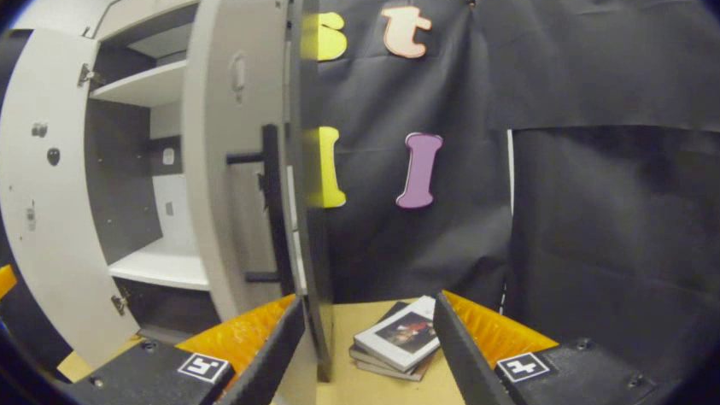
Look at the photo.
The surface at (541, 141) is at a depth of 27.0 in.
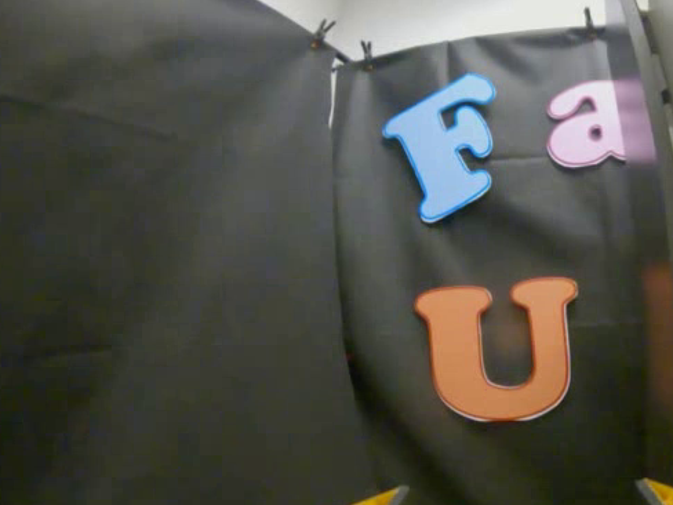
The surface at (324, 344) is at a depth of 34.4 in.
